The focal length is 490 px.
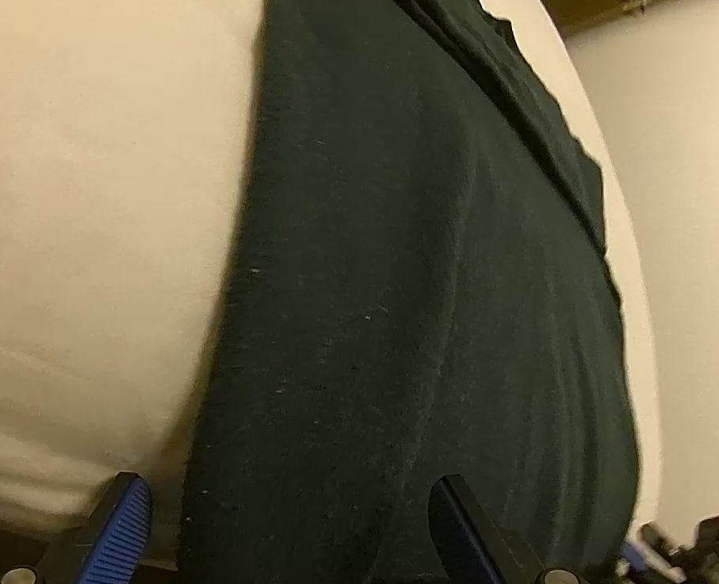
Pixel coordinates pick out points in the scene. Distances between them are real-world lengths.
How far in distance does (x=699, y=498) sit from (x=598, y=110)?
162.4 cm

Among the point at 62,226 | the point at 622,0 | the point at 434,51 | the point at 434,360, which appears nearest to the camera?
the point at 62,226

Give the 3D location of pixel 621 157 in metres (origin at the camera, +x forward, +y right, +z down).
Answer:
(1.746, 1.089, -0.580)

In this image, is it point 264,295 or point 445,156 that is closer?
point 264,295

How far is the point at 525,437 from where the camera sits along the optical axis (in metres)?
0.212

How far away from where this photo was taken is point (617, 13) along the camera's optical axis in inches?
77.32

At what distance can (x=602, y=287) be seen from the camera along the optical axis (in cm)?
43.6

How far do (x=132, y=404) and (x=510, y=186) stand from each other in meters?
0.259

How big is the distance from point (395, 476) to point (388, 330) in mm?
45

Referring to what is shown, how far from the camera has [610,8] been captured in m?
1.965

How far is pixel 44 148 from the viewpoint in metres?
0.085

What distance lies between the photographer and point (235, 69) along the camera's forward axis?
5.44 inches

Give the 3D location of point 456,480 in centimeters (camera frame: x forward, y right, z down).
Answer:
(10.5, 2.3, 4.3)

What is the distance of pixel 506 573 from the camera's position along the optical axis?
71 millimetres

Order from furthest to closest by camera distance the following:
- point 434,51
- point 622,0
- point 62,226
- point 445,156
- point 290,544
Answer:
point 622,0, point 434,51, point 445,156, point 290,544, point 62,226

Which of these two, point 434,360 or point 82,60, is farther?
point 434,360

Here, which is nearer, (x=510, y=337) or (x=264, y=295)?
(x=264, y=295)

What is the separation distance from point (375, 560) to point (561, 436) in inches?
6.49

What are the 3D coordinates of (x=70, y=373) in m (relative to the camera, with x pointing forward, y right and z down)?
(0.081, -0.055, 0.015)

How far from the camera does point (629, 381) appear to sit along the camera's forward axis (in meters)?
0.454

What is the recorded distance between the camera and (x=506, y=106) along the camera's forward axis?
0.344 meters

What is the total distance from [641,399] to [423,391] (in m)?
0.477

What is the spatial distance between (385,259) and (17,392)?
11.8cm
